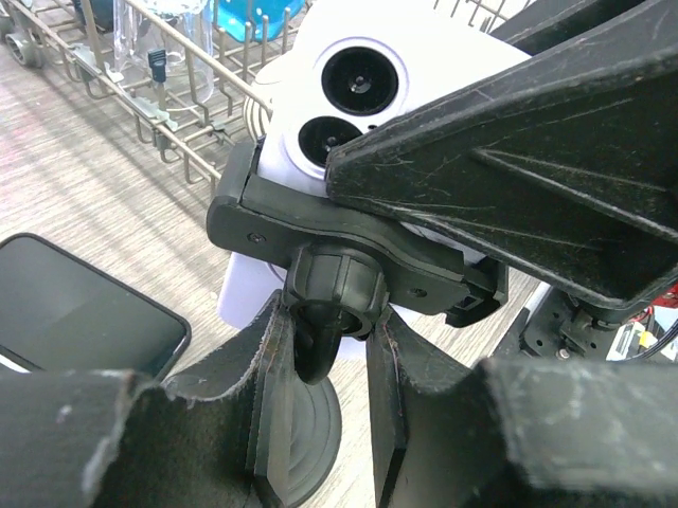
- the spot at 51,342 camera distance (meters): 0.260
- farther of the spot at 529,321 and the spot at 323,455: spot at 529,321
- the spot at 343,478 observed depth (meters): 0.267
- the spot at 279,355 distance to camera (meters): 0.091
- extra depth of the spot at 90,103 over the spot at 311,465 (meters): 0.133
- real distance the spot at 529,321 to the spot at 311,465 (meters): 0.233
